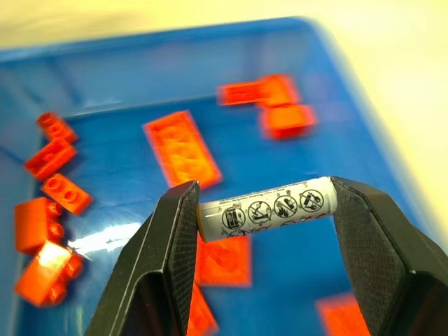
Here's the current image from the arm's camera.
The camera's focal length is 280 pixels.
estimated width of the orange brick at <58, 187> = 0.6 in
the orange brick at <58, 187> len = 1.3 in
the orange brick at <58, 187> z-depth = 7.2 in
